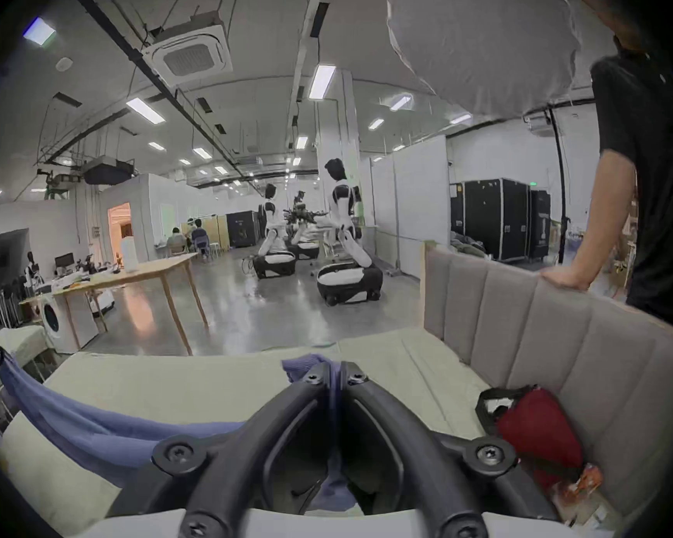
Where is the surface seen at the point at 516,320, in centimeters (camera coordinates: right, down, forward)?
(43.8, 12.2, 40.6)

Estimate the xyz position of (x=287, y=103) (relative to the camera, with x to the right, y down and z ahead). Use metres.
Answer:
(-1.576, -5.396, 5.729)

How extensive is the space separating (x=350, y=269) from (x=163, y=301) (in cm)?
315.8

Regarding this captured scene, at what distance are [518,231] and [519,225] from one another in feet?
0.325

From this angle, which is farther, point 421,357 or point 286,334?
point 286,334

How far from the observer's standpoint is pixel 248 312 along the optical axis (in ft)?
7.708

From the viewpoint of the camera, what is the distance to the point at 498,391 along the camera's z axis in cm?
39.5

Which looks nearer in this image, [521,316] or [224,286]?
[521,316]

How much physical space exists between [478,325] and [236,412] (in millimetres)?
748

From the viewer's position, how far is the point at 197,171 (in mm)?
6651

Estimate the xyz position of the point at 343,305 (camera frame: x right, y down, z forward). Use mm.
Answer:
(71, 390, 2332)

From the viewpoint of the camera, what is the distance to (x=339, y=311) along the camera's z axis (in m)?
2.193

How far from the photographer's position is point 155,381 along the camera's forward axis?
574mm

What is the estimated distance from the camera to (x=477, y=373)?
0.541 meters

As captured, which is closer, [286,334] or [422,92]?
[286,334]

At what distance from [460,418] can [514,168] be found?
6.562 metres

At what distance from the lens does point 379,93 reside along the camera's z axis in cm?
556.9

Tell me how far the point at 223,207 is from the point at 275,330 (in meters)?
6.980

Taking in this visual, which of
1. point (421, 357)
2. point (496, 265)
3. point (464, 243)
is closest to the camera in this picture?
point (496, 265)

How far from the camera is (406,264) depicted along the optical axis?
3003mm

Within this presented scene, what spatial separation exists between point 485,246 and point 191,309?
465.8cm

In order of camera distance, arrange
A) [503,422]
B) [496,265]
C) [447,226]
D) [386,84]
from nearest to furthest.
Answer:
[503,422] < [496,265] < [447,226] < [386,84]

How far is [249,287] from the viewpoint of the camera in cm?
322.6
